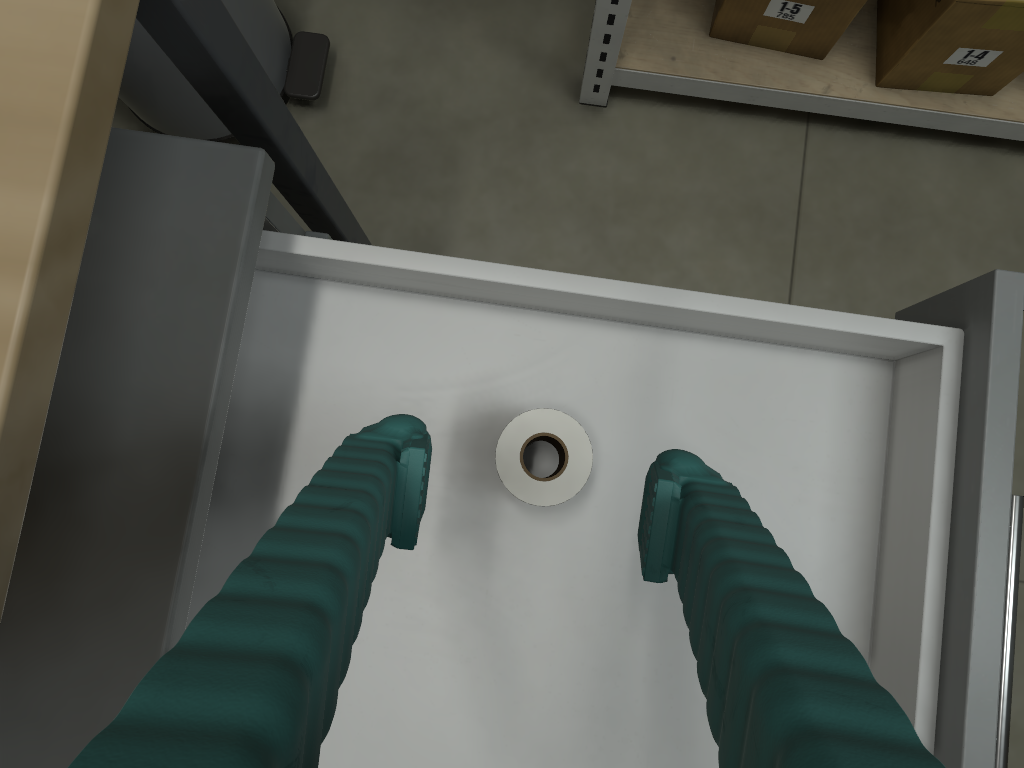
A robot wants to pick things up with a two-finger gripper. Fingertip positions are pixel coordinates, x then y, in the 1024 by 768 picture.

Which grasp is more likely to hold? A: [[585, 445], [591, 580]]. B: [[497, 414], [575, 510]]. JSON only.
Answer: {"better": "B", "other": "finger_hits_object"}

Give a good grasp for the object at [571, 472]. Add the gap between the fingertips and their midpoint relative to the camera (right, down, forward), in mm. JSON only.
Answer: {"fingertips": [[508, 405], [578, 510]], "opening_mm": 79, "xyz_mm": [20, 46, 470]}

